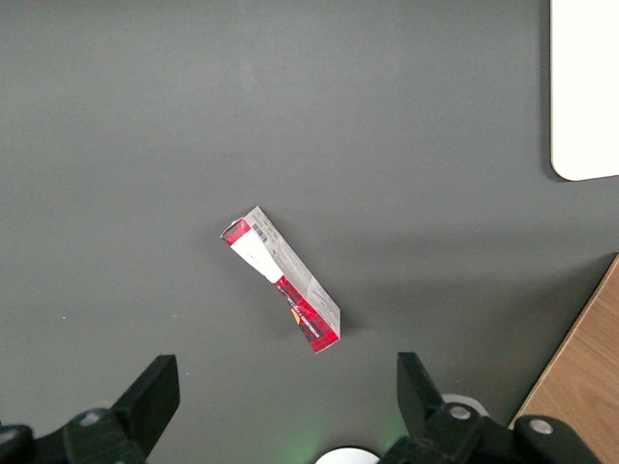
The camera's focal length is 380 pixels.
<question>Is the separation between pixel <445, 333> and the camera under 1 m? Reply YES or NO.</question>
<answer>YES</answer>
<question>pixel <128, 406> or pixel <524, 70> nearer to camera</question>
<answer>Pixel <128, 406></answer>
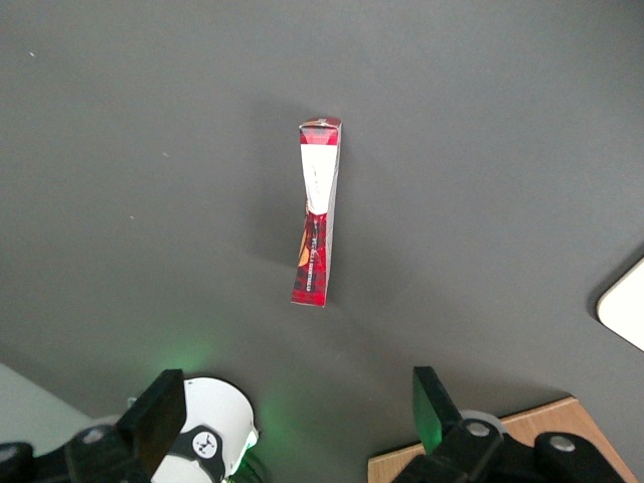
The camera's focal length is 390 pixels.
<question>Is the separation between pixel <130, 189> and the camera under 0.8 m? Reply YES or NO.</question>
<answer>YES</answer>
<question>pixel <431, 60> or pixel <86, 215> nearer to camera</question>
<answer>Pixel <431, 60></answer>
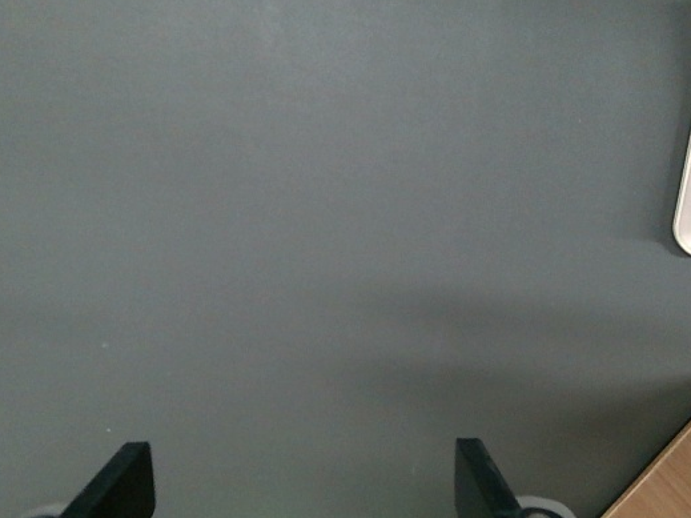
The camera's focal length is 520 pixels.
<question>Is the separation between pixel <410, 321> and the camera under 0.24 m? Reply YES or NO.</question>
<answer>NO</answer>
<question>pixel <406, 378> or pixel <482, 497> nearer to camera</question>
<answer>Pixel <482, 497></answer>
